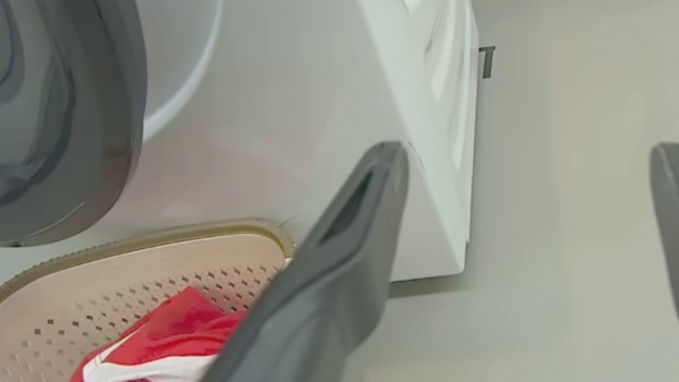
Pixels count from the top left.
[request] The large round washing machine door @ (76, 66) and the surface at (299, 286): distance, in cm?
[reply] 26.6 cm
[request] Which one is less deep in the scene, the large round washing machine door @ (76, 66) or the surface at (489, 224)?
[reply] the large round washing machine door @ (76, 66)
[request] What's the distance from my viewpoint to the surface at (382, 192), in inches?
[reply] 3.6 in
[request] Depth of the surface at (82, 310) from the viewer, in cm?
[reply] 62.3 cm
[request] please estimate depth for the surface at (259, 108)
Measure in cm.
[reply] 46.2 cm
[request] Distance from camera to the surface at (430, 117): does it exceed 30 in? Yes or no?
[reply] no
